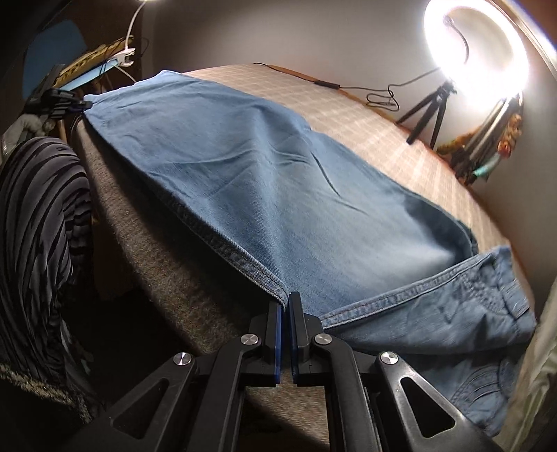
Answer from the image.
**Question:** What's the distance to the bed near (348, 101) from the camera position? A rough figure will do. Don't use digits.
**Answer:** Four hundred twenty millimetres.

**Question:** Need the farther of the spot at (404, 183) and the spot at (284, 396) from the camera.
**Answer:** The spot at (404, 183).

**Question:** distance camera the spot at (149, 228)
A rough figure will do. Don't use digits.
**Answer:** One hundred forty-three millimetres.

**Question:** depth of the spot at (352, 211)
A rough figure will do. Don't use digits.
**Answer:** One hundred eighty-six millimetres.

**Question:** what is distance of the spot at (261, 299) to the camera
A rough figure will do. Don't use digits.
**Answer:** One hundred thirty-three millimetres.

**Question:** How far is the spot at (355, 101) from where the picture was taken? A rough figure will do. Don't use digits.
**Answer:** Four hundred thirty-six millimetres.

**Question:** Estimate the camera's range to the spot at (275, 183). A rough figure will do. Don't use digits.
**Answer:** One hundred eighty-two millimetres.

